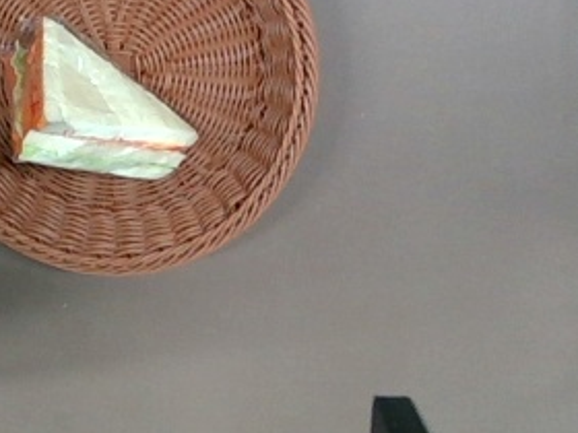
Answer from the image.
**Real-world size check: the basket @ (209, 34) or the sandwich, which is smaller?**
the sandwich

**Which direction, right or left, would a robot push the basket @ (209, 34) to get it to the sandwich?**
left

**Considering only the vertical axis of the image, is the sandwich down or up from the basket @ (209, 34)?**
down

